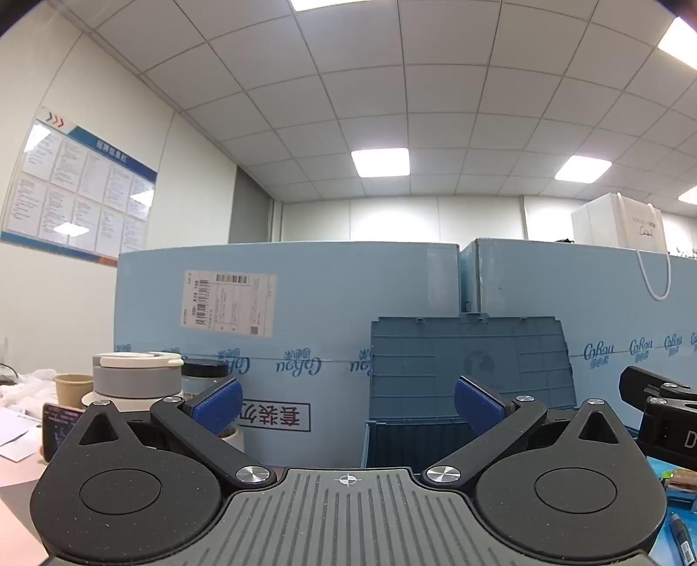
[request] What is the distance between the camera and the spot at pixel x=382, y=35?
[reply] About 1.51 m.
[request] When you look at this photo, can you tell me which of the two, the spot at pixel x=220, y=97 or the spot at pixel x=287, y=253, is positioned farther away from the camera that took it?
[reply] The spot at pixel x=220, y=97.
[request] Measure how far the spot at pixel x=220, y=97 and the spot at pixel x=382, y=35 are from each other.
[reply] About 1.36 m.
